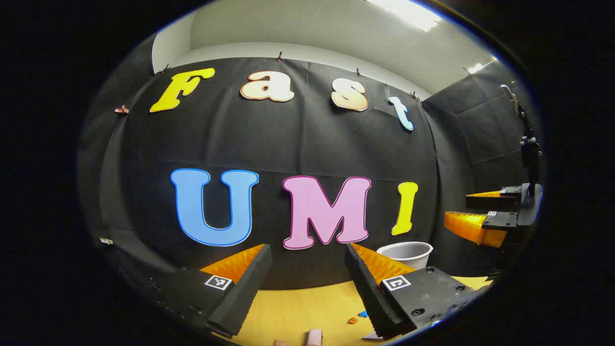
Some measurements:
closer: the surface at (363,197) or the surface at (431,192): The surface at (363,197)
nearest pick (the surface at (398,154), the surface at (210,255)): The surface at (210,255)
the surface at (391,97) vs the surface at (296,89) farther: The surface at (391,97)
